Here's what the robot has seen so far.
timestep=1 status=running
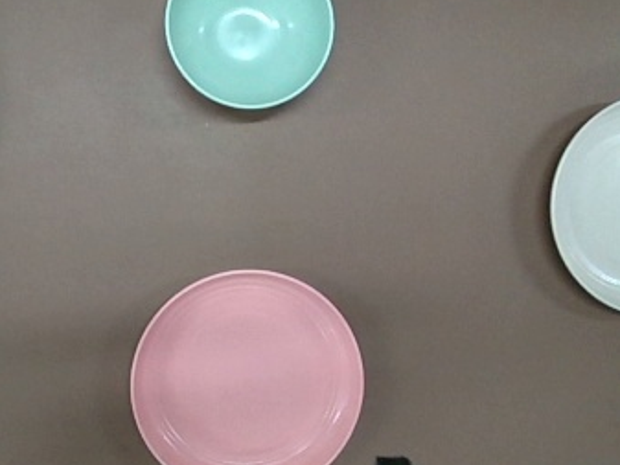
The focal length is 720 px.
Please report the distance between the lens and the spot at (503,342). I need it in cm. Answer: 67.0 centimetres
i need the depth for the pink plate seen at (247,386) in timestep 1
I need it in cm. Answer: 62.6 centimetres
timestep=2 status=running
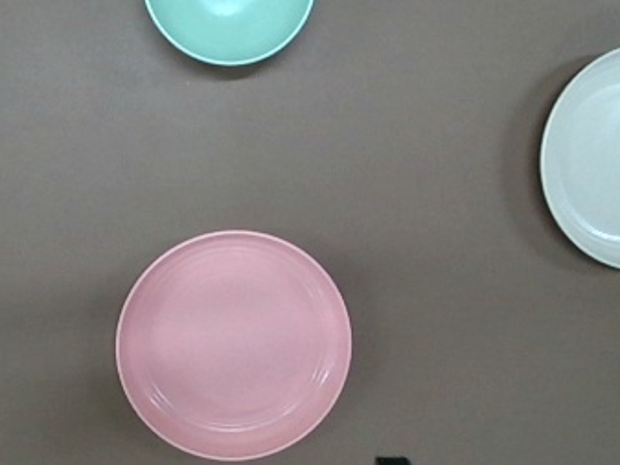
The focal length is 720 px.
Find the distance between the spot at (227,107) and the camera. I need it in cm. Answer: 59.7 centimetres
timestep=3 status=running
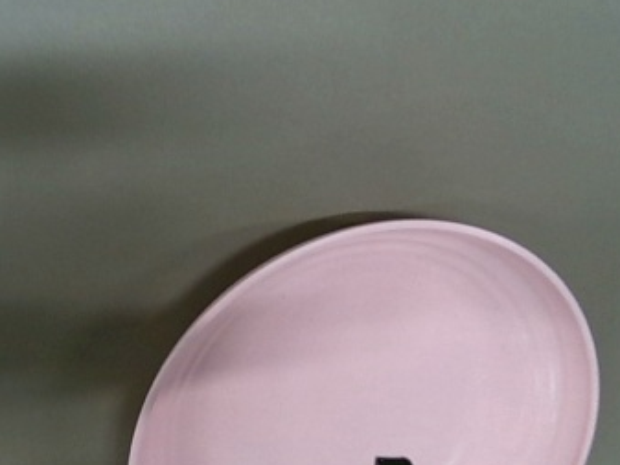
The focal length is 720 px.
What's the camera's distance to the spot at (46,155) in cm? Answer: 23.2 centimetres
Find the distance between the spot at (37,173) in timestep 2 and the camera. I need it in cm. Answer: 57.2 centimetres
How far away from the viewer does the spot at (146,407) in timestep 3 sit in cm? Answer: 25.0 centimetres
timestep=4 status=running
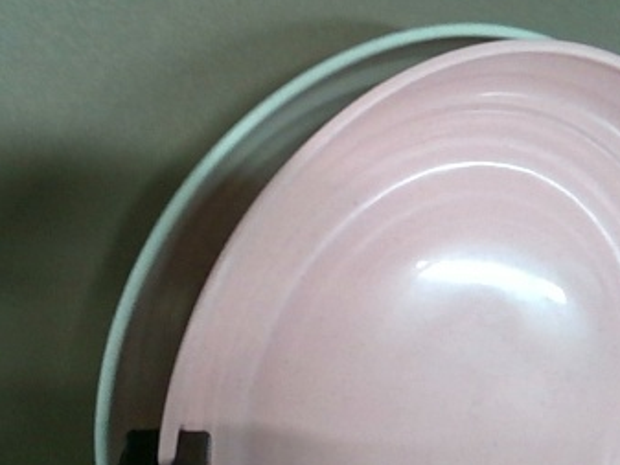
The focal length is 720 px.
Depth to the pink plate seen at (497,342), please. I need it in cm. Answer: 19.2 centimetres
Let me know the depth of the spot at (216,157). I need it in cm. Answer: 18.2 centimetres
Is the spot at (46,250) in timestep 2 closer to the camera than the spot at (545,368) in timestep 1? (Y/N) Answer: Y
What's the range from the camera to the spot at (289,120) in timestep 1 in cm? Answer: 62.1 centimetres
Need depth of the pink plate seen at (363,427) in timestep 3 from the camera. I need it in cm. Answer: 31.1 centimetres
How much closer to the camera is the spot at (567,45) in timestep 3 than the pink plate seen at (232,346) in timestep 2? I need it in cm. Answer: 32.7 centimetres
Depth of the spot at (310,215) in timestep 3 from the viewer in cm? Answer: 27.5 centimetres
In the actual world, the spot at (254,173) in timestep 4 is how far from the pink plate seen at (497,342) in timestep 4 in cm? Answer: 7.6 centimetres
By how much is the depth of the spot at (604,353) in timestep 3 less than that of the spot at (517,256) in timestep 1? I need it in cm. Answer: 31.6 centimetres
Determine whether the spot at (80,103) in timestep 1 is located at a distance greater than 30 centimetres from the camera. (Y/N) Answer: Y
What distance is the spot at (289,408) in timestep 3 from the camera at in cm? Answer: 29.6 centimetres
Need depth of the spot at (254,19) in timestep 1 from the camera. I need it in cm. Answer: 60.3 centimetres
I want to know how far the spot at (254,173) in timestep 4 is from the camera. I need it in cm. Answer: 18.0 centimetres
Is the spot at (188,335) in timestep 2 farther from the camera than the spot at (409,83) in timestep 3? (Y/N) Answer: Y
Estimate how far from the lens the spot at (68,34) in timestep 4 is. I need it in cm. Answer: 16.0 centimetres
